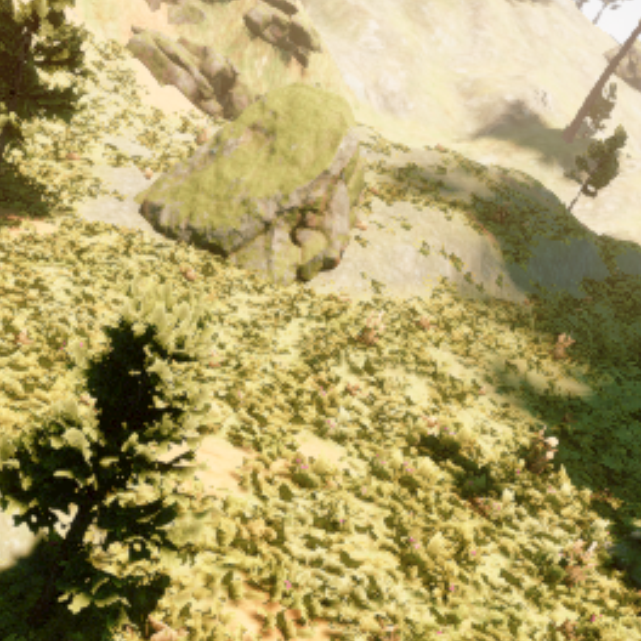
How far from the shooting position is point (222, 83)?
43588 mm

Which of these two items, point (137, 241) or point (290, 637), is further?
point (137, 241)

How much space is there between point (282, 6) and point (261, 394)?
38336mm

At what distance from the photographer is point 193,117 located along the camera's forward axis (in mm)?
32085

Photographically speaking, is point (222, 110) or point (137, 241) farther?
point (222, 110)

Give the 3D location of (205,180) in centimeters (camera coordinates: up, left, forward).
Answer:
(334, 292, 2143)

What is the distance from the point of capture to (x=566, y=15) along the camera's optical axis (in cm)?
8012

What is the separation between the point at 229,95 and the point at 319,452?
3408 centimetres

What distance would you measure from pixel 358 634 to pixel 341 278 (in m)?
13.2

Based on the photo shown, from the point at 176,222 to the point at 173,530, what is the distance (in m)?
14.4

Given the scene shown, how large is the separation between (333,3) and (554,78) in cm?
1887

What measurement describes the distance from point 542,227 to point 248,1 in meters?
25.6

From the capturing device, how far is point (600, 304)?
86.3 ft

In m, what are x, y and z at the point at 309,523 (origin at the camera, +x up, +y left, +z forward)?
(-2.72, 0.15, 10.07)

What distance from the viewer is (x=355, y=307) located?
19.4 metres

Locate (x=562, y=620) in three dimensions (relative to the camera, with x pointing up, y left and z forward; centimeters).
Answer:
(-405, -329, 983)

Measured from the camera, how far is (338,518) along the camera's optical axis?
10321mm

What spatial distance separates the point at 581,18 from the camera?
81.3 meters

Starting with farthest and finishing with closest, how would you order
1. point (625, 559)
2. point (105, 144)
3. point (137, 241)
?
point (105, 144) > point (137, 241) > point (625, 559)

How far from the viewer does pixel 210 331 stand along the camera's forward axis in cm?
661

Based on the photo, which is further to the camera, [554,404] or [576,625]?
[554,404]

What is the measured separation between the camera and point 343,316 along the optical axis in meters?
17.8

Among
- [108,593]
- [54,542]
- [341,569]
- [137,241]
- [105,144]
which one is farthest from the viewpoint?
[105,144]
